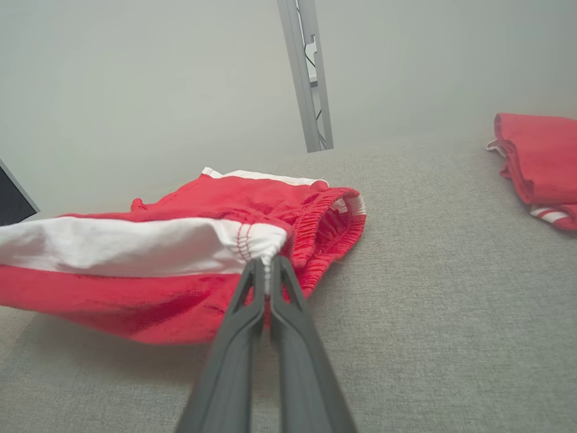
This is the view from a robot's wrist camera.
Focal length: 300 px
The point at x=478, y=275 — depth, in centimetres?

20.5

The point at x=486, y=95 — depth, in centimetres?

68.8

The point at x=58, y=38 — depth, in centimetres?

70.4

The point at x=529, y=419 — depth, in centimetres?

13.6

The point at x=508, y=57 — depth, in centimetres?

64.9

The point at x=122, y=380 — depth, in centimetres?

20.2

